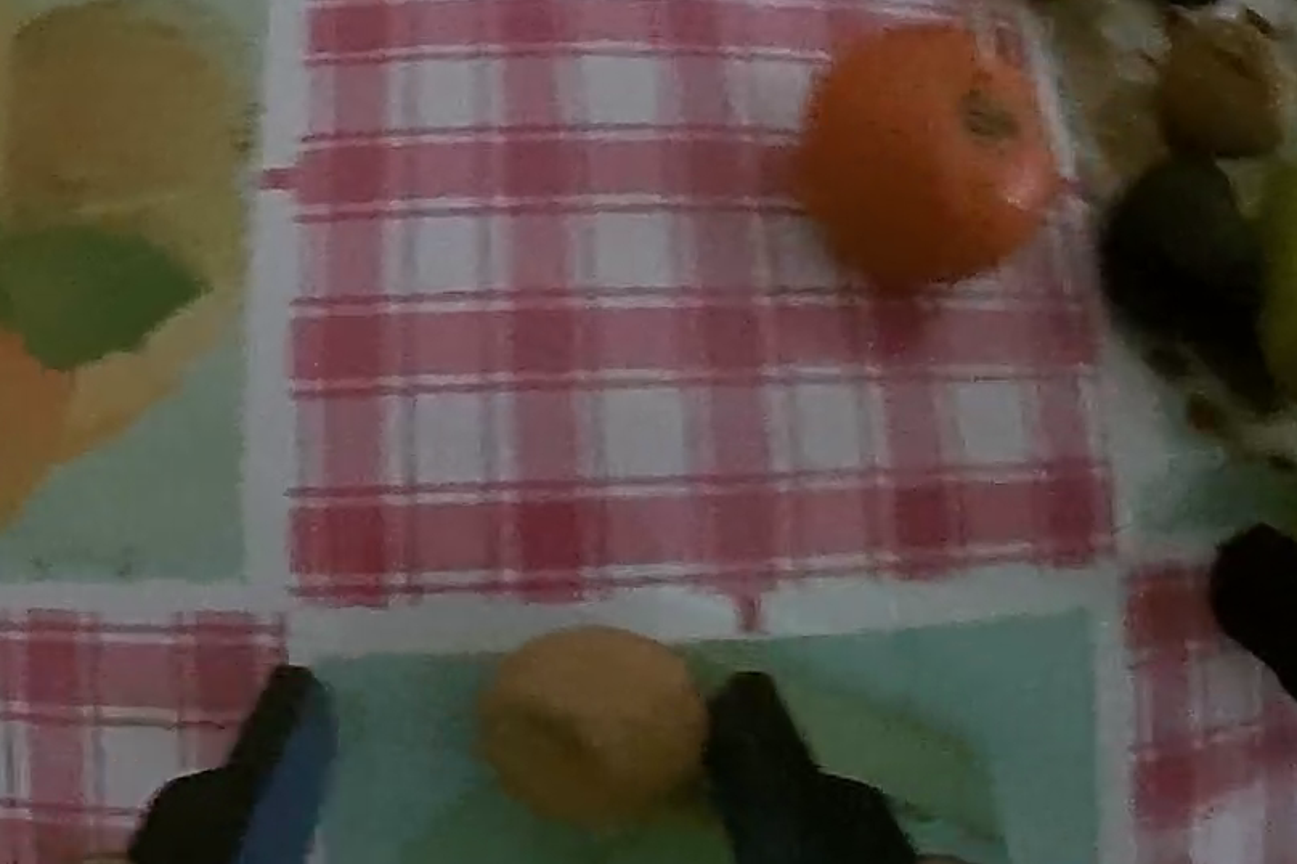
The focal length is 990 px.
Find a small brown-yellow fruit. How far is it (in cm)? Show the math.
Location: (596, 720)
Edges: (479, 727), (705, 727)
Span in pixels = 705 − 479 = 226 px
Real span ≈ 2.7 cm
Depth = focal length × real span ÷ span in pixels = 990 × 2.7 ÷ 226 = 11.8 cm
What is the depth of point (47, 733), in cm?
12.1
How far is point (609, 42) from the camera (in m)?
0.143
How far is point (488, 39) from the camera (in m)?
0.142
